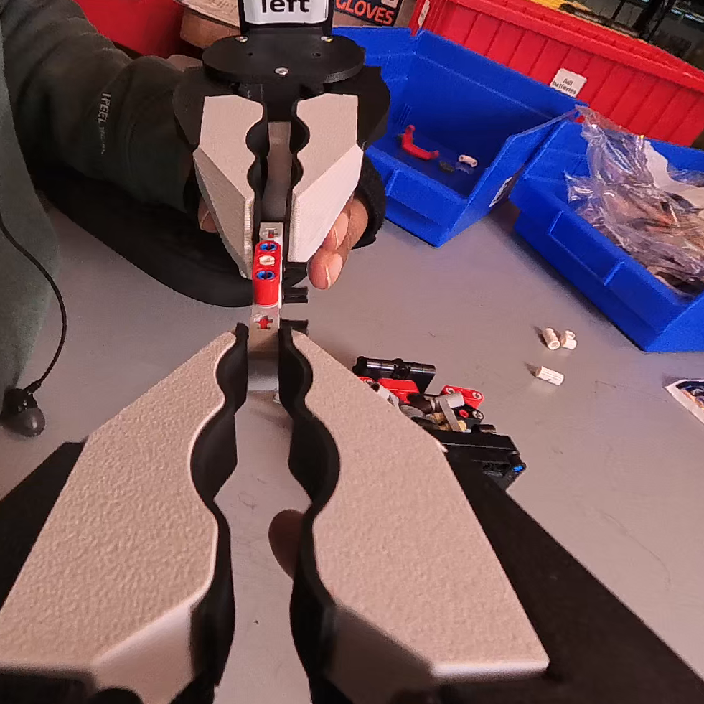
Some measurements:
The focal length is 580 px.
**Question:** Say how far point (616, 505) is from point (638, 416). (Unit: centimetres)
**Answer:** 10.6 centimetres

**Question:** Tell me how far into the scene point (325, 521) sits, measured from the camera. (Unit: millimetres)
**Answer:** 80 millimetres

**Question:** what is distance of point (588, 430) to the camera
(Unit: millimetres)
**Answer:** 389 millimetres

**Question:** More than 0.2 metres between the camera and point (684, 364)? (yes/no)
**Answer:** Yes

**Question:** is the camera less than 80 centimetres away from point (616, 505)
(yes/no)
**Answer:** Yes

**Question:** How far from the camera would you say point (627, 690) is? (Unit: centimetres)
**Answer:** 6.4 centimetres

